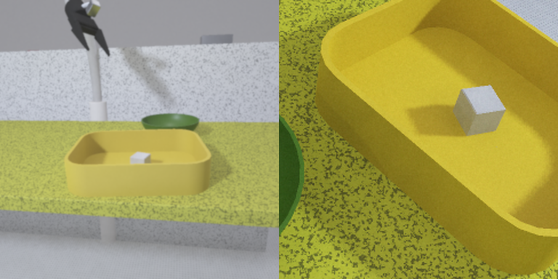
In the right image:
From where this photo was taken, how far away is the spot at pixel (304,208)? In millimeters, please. It's about 415 millimeters away.
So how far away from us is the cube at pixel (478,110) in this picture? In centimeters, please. About 47.7 centimeters from the camera.
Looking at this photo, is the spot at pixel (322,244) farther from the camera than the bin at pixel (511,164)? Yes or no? No
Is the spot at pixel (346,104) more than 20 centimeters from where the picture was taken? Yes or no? Yes
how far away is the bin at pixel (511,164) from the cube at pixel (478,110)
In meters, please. The distance is about 0.058 meters.
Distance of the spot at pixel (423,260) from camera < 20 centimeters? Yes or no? No
